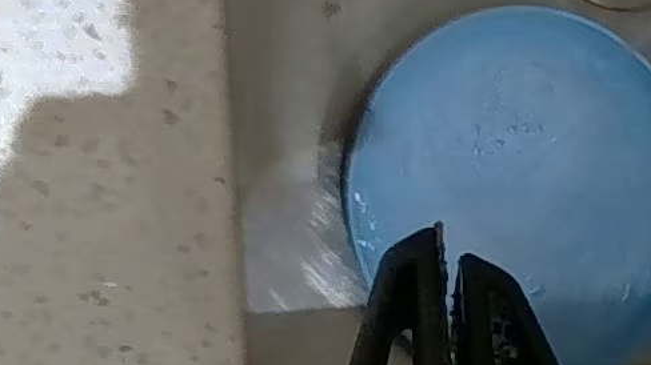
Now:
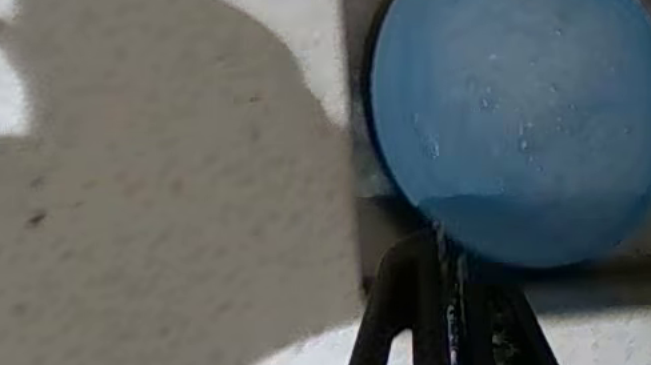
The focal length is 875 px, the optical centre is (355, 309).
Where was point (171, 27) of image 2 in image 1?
[20, 264]
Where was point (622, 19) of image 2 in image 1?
[642, 97]
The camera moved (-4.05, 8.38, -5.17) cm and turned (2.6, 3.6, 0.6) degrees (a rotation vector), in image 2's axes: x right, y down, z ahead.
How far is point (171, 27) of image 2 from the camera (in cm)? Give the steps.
Match in image 1: (20, 264)
Lens distortion: small
Corrected for the turn = (20, 264) rotated by (-2.6, -3.6, -0.6) degrees = (-44, 307)
Disparity in y = 307 - 27 = 280 px
Pixels from centre = 307 - 309 = -2 px
Depth = (focal length · move down - pixels from centre · move ahead) / disparity = (875 · 8.38 - (-2) · (-5.17)) / 280 = (7332.5 - 10.34) / 280 = 7322.16 / 280 = 26.2 cm
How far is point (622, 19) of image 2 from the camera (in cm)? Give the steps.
Match in image 1: (642, 97)
Lens distortion: small
Corrected for the turn = (642, 97) rotated by (-2.6, -3.6, -0.6) degrees = (578, 139)
Disparity in y = 139 - 19 = 120 px
Pixels from centre = 139 - 309 = -170 px
Depth = (focal length · move down - pixels from centre · move ahead) / disparity = (875 · 8.38 - (-170) · (-5.17)) / 120 = (7332.5 - 878.9) / 120 = 6453.6 / 120 = 53.8 cm
